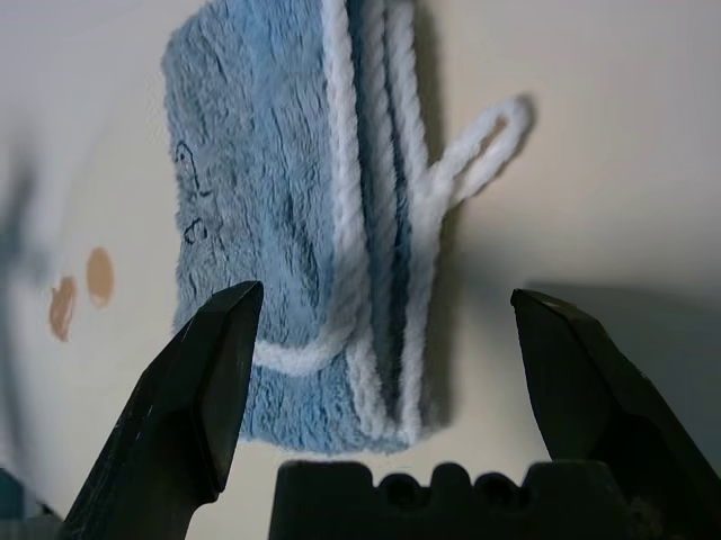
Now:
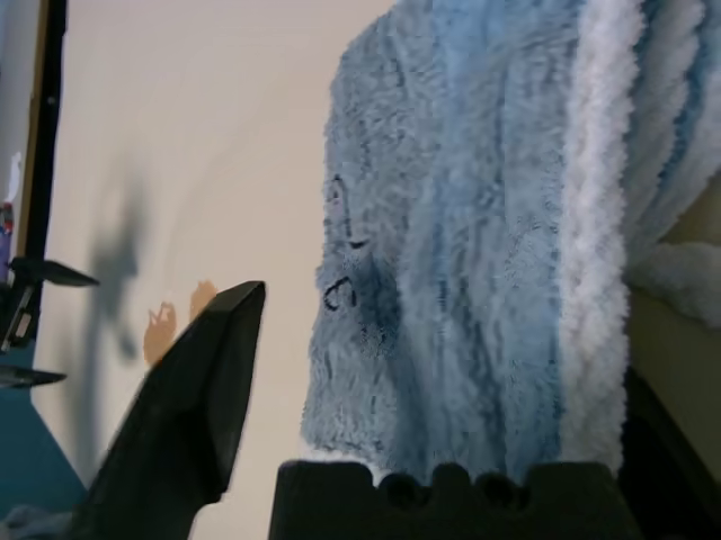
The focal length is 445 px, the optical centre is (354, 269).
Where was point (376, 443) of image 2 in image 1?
hidden
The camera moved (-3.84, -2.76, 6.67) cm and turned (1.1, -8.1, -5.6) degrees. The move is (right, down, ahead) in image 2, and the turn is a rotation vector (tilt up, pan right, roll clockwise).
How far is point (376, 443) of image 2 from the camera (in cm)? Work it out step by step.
In image 1: hidden, so can't triangulate
Estimated depth ≈ 11.7 cm
